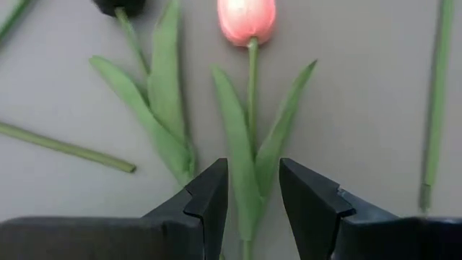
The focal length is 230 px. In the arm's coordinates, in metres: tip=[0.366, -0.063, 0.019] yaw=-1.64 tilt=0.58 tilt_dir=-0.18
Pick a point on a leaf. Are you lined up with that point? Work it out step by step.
Leaf: pixel (268, 154)
Spot straight below the gripper: (250, 174)
Gap right in the image ~ 0.010 m
Gap up in the image ~ 0.011 m
Image right, in the arm's axes = (cos(yaw), sin(yaw)) = (cos(-1.64), sin(-1.64)) = (-0.069, -0.998)
Image up, in the arm's axes = (-sin(yaw), cos(yaw)) = (0.998, -0.069)
Move = gap right * image right + gap up * image up = 0.010 * (-0.069, -0.998) + 0.011 * (0.998, -0.069) = (0.010, -0.011) m
Target = tip + move = (0.366, -0.063) + (0.010, -0.011) = (0.376, -0.074) m
Distance to move = sqrt(0.010**2 + (-0.011)**2) = 0.015 m
Lined up (within 0.02 m)? 0.015 < 0.02, so yes
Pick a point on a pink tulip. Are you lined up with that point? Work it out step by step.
Pink tulip: pixel (246, 15)
Spot straight below the gripper: (250, 174)
Gap right in the image ~ -0.003 m
Gap up in the image ~ 0.079 m
Image right, in the arm's axes = (cos(yaw), sin(yaw)) = (cos(-1.64), sin(-1.64)) = (-0.069, -0.998)
Image up, in the arm's axes = (-sin(yaw), cos(yaw)) = (0.998, -0.069)
Move = gap right * image right + gap up * image up = -0.003 * (-0.069, -0.998) + 0.079 * (0.998, -0.069) = (0.079, -0.002) m
Target = tip + move = (0.366, -0.063) + (0.079, -0.002) = (0.445, -0.065) m
Distance to move = sqrt(0.079**2 + (-0.002)**2) = 0.079 m
Lined up (within 0.02 m)? 0.079 >= 0.02, so no
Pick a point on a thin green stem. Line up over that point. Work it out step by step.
Thin green stem: pixel (443, 40)
Spot straight below the gripper: (250, 174)
Gap right in the image ~ 0.132 m
Gap up in the image ~ 0.088 m
Image right, in the arm's axes = (cos(yaw), sin(yaw)) = (cos(-1.64), sin(-1.64)) = (-0.069, -0.998)
Image up, in the arm's axes = (-sin(yaw), cos(yaw)) = (0.998, -0.069)
Move = gap right * image right + gap up * image up = 0.132 * (-0.069, -0.998) + 0.088 * (0.998, -0.069) = (0.079, -0.138) m
Target = tip + move = (0.366, -0.063) + (0.079, -0.138) = (0.445, -0.201) m
Distance to move = sqrt(0.079**2 + (-0.138)**2) = 0.159 m
Already lined up (within 0.02 m)? 0.159 >= 0.02, so no
